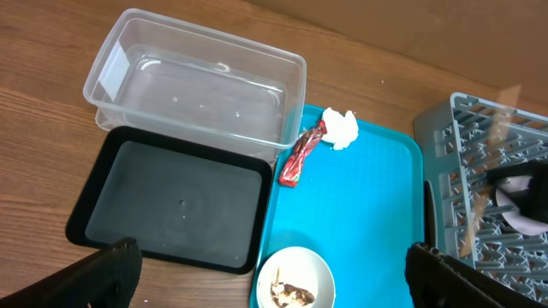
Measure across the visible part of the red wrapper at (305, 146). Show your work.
Real size ≈ 14.1 cm
Edge pixels: (284, 184), (321, 120)
Size in pixels = √((321 - 284)² + (184 - 120)²) = 74 px
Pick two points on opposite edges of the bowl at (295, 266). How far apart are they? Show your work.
Real size ≈ 11.4 cm
Edge pixels: (259, 277), (332, 277)
Size in pixels = 332 - 259 = 73 px
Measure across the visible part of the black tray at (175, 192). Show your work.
Real size ≈ 27.2 cm
Edge pixels: (86, 182), (263, 217)
Size in pixels = √((263 - 86)² + (217 - 182)²) = 180 px
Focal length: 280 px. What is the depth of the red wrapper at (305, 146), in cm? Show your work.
Distance from the camera = focal length × real size / size in pixels = 280 × 14.1 / 74 = 53.4 cm
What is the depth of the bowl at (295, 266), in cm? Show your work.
Distance from the camera = focal length × real size / size in pixels = 280 × 11.4 / 73 = 43.7 cm
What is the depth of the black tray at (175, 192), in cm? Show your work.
Distance from the camera = focal length × real size / size in pixels = 280 × 27.2 / 180 = 42.3 cm
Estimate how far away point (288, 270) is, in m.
0.440
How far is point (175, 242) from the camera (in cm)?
43.3
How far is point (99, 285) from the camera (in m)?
0.074
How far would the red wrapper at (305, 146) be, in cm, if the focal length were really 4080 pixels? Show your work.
Distance from the camera = focal length × real size / size in pixels = 4080 × 14.1 / 74 = 777.4 cm
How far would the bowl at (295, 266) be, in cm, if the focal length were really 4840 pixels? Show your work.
Distance from the camera = focal length × real size / size in pixels = 4840 × 11.4 / 73 = 755.8 cm
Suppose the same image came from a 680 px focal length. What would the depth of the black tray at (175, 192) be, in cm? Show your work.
Distance from the camera = focal length × real size / size in pixels = 680 × 27.2 / 180 = 102.8 cm
